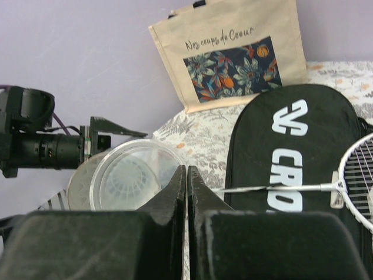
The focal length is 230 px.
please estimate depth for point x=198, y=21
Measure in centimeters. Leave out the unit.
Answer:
51.5
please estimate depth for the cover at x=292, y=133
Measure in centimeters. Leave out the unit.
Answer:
43.3
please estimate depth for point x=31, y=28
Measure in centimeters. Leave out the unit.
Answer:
51.6
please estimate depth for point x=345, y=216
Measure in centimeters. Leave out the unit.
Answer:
28.5
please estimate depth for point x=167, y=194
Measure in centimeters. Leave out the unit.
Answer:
9.6
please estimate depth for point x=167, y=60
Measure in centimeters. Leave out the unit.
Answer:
62.0
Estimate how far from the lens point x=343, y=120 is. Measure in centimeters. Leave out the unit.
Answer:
40.1
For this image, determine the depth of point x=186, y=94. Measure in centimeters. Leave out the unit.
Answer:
67.3
